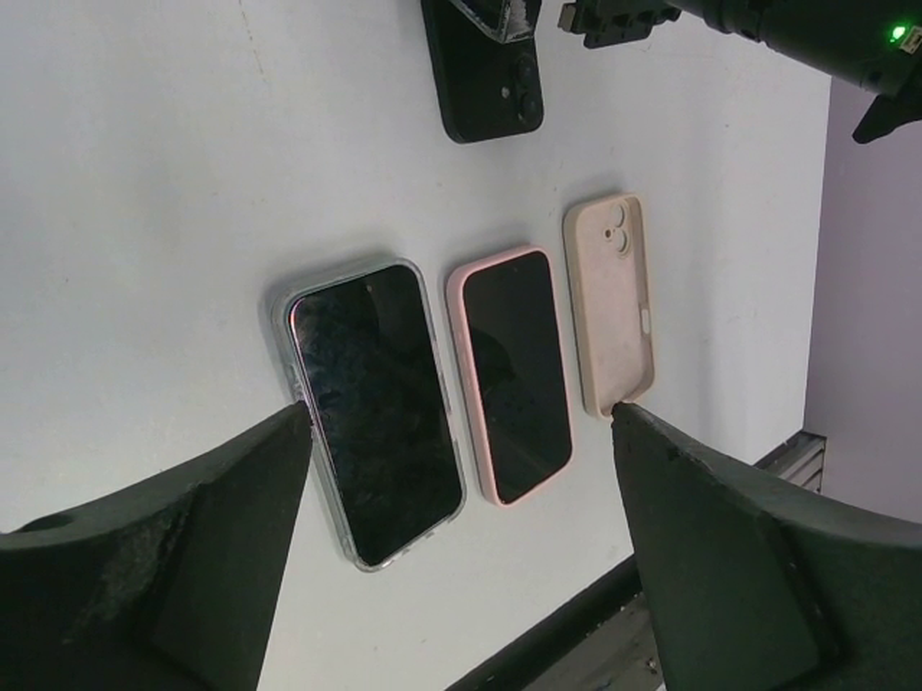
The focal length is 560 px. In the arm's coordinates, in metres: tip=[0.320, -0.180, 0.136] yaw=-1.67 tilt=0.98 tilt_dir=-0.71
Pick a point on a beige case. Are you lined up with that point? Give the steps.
Beige case: at (602, 229)
Spot straight below the gripper: (273, 360)
Offset right in the image ≈ 0.231 m
Offset up in the image ≈ 0.066 m
Image right, in the arm's axes = (cos(yaw), sin(yaw)) = (cos(-1.67), sin(-1.67)) = (-0.099, -0.995)
Image up, in the arm's axes = (-sin(yaw), cos(yaw)) = (0.995, -0.099)
Move = offset right * image right + offset up * image up = 0.231 * (-0.099, -0.995) + 0.066 * (0.995, -0.099) = (0.043, -0.236) m
New position = tip + move = (0.320, -0.180) + (0.043, -0.236) = (0.363, -0.416) m
Length of the move = sqrt(0.043^2 + (-0.236)^2) = 0.240 m
Lined up (within 0.02 m)? 0.240 >= 0.02, so no
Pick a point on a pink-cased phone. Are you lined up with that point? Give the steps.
Pink-cased phone: at (463, 274)
Spot straight below the gripper: (273, 360)
Offset right in the image ≈ 0.100 m
Offset up in the image ≈ 0.037 m
Image right, in the arm's axes = (cos(yaw), sin(yaw)) = (cos(-1.67), sin(-1.67)) = (-0.099, -0.995)
Image up, in the arm's axes = (-sin(yaw), cos(yaw)) = (0.995, -0.099)
Move = offset right * image right + offset up * image up = 0.100 * (-0.099, -0.995) + 0.037 * (0.995, -0.099) = (0.027, -0.103) m
New position = tip + move = (0.320, -0.180) + (0.027, -0.103) = (0.347, -0.283) m
Length of the move = sqrt(0.027^2 + (-0.103)^2) = 0.106 m
Lined up (within 0.02 m)? 0.106 >= 0.02, so no
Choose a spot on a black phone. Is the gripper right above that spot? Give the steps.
Black phone: at (487, 79)
Spot straight below the gripper: (273, 360)
Offset right in the image ≈ 0.117 m
Offset up in the image ≈ 0.138 m
Image right, in the arm's axes = (cos(yaw), sin(yaw)) = (cos(-1.67), sin(-1.67)) = (-0.099, -0.995)
Image up, in the arm's axes = (-sin(yaw), cos(yaw)) = (0.995, -0.099)
Move = offset right * image right + offset up * image up = 0.117 * (-0.099, -0.995) + 0.138 * (0.995, -0.099) = (0.126, -0.130) m
New position = tip + move = (0.320, -0.180) + (0.126, -0.130) = (0.446, -0.310) m
Length of the move = sqrt(0.126^2 + (-0.130)^2) = 0.181 m
Lined up (within 0.02 m)? 0.181 >= 0.02, so no
